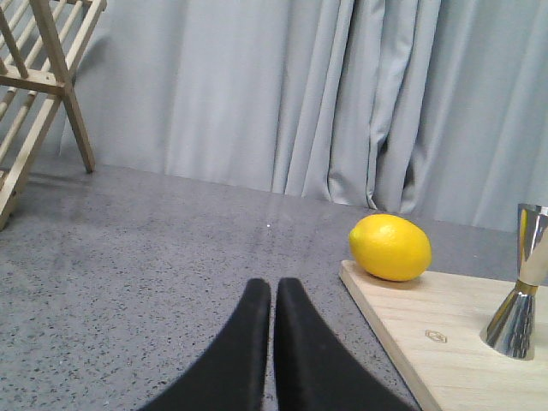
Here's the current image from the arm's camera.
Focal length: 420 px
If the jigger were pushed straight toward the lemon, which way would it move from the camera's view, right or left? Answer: left
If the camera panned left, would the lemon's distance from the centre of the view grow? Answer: yes
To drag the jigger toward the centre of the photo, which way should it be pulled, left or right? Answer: left
